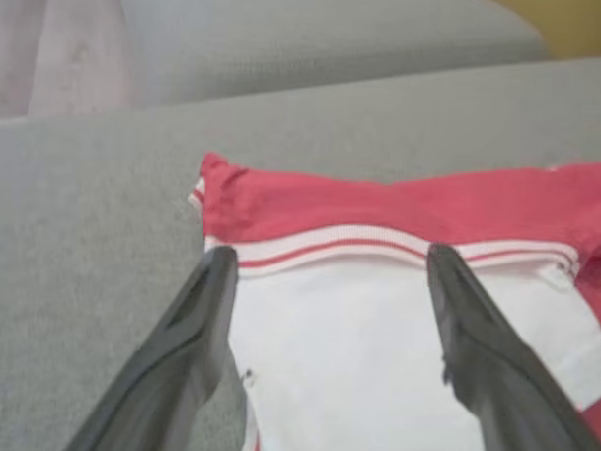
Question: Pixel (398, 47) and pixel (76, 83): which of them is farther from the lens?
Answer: pixel (76, 83)

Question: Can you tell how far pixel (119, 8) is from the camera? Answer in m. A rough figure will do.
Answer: 1.73 m or so.

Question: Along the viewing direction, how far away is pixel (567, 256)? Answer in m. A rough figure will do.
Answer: It's roughly 0.20 m from the lens.

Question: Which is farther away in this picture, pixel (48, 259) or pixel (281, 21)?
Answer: Pixel (281, 21) lies farther out.

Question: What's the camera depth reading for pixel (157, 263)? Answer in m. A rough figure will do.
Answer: Estimated at 0.23 m.

